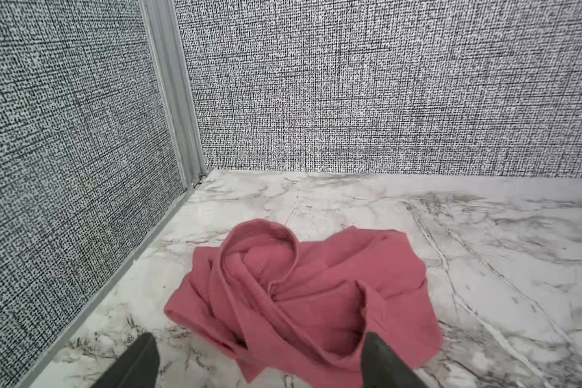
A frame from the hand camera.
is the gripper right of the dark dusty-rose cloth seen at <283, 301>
Nope
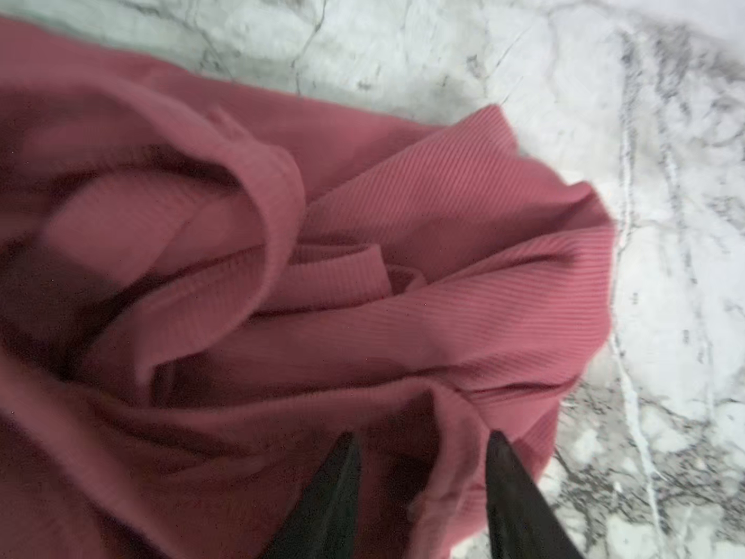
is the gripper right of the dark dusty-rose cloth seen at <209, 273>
Yep
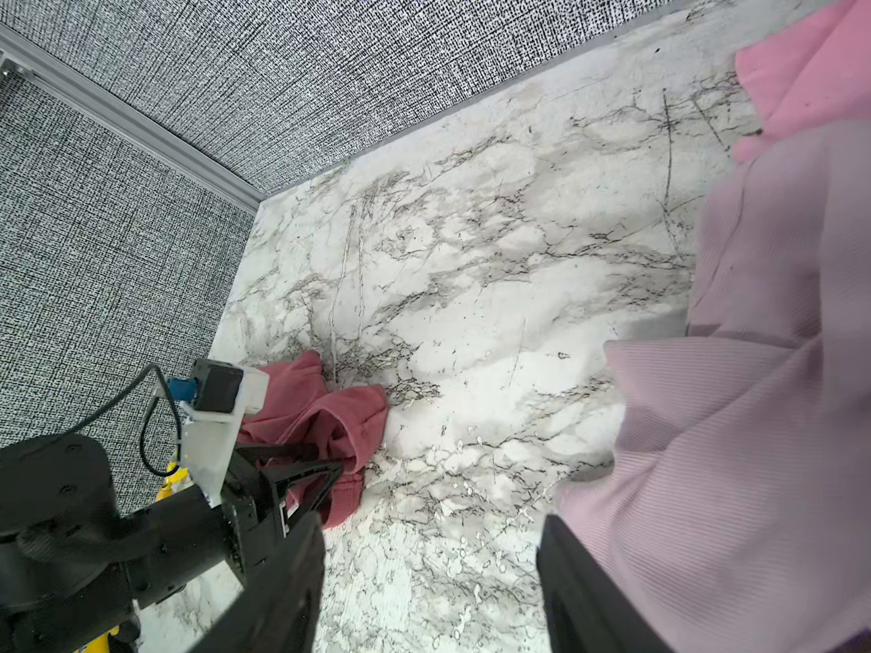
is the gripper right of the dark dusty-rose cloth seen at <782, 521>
Nope
